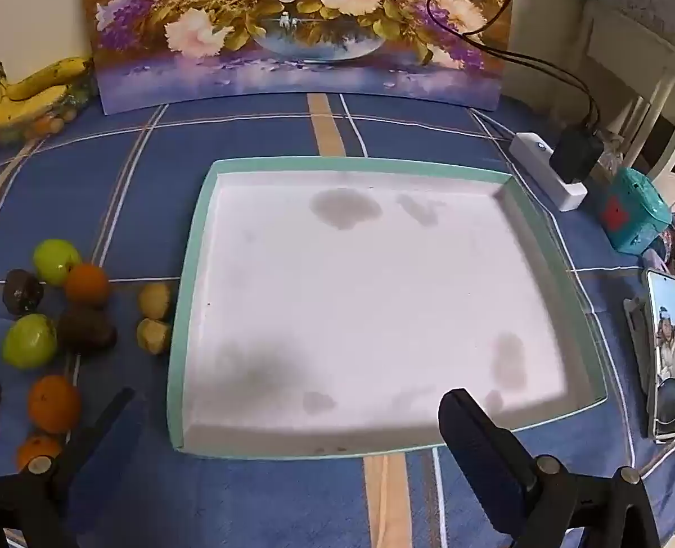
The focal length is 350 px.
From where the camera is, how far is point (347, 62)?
39.6cm

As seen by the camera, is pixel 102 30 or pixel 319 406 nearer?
pixel 319 406

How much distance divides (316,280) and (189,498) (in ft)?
0.550

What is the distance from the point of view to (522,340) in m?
0.237

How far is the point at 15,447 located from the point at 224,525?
0.163 metres

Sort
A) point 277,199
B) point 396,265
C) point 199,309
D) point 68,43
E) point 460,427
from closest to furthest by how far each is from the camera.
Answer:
1. point 460,427
2. point 199,309
3. point 396,265
4. point 277,199
5. point 68,43

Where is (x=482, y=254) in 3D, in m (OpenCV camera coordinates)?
(0.126, -0.018, 0.282)

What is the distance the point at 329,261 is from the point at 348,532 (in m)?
0.185

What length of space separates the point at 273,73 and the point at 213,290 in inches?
12.56

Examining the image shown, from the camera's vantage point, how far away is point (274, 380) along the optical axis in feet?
0.658

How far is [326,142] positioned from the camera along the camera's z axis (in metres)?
0.339

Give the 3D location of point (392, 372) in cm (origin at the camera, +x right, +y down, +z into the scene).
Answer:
(3.6, 6.2, 21.3)

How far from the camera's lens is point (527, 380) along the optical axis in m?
0.219

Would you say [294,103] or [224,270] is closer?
[224,270]

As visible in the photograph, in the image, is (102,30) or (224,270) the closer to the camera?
(224,270)

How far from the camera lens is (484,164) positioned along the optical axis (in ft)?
1.207

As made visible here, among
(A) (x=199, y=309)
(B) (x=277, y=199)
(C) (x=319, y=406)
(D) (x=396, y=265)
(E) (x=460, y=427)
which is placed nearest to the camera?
(E) (x=460, y=427)

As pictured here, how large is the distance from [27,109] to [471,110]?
654 millimetres

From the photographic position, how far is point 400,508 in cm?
16.5

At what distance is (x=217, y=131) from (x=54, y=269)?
0.229m

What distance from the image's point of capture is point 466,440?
8.2 centimetres

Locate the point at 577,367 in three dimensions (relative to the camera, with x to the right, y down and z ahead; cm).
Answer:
(19.5, 7.0, 22.0)

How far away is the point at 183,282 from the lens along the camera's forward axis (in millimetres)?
203
